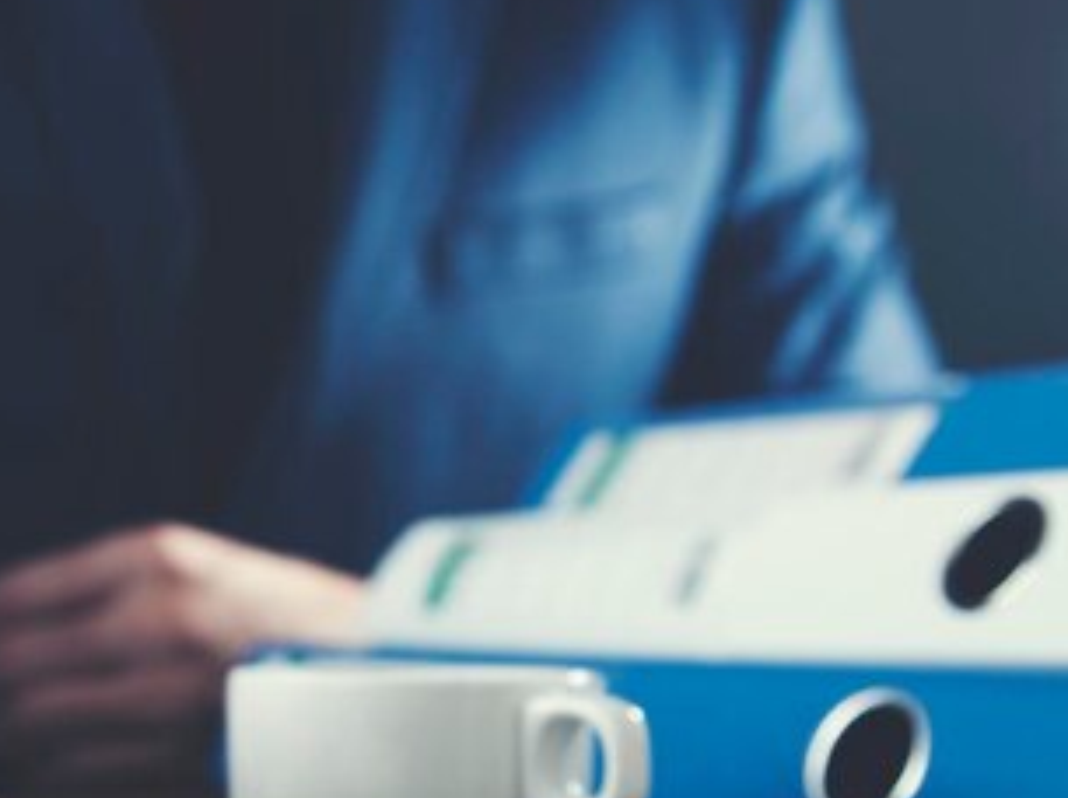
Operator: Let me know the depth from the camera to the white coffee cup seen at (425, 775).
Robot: 76.3 centimeters
